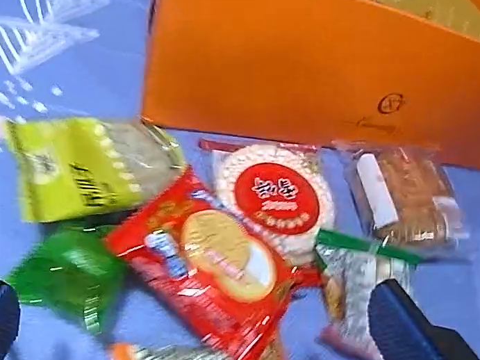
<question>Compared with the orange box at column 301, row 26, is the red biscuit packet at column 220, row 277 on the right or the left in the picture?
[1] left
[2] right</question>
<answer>1</answer>
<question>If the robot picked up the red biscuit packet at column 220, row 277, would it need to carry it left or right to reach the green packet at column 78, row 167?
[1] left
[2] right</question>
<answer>1</answer>
